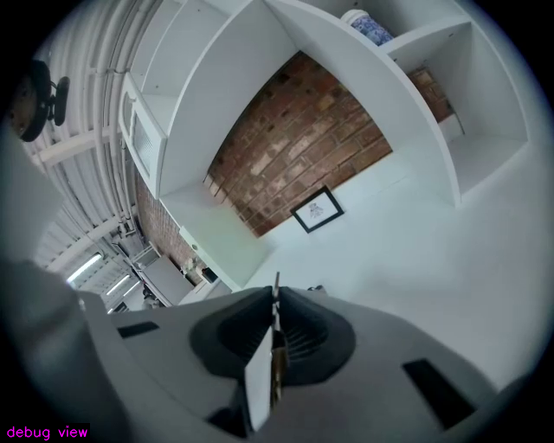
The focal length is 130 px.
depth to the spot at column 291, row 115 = 39.3 cm
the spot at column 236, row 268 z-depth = 48.1 cm
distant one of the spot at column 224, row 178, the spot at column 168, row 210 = The spot at column 224, row 178
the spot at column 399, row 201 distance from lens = 24.2 cm
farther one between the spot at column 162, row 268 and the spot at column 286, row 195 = The spot at column 162, row 268
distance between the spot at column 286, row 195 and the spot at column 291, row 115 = 31.9 cm
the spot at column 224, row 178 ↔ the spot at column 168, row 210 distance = 31.7 cm
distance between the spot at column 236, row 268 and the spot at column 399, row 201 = 56.1 cm
